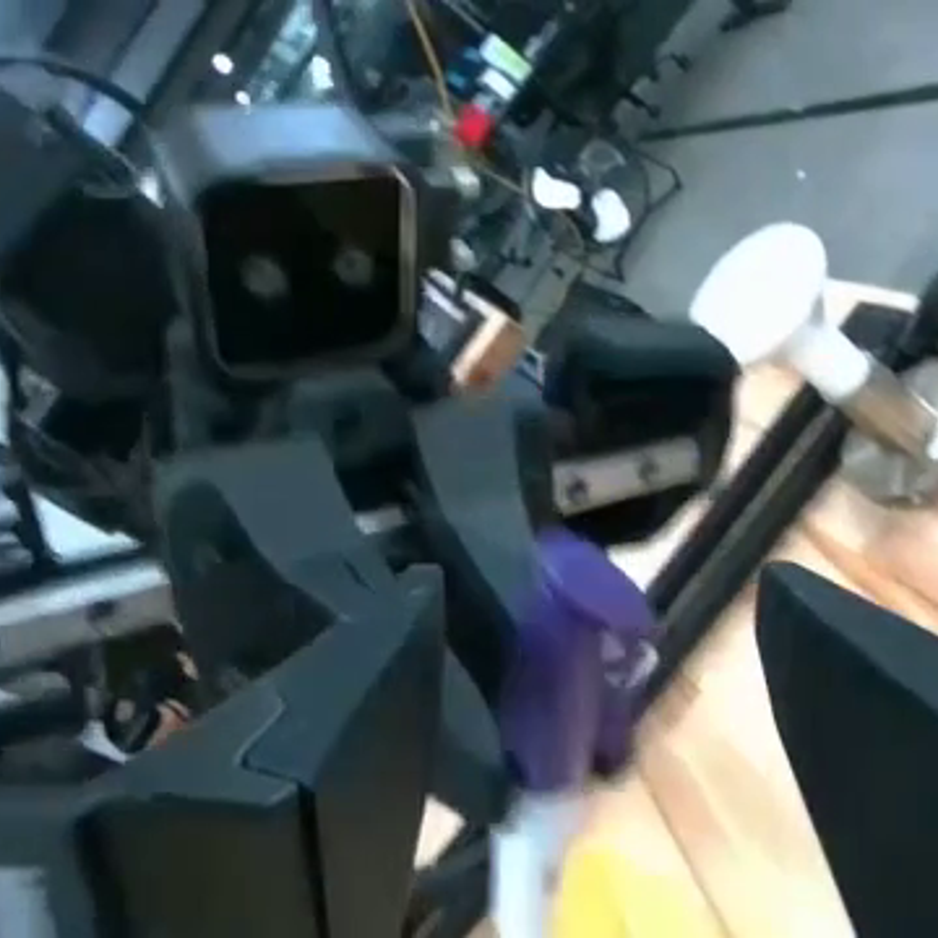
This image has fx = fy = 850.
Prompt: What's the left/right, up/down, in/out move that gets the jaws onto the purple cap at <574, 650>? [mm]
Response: Left by 5 millimeters, then down by 8 millimeters, then forward by 3 millimeters

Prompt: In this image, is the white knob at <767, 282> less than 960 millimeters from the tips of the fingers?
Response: Yes

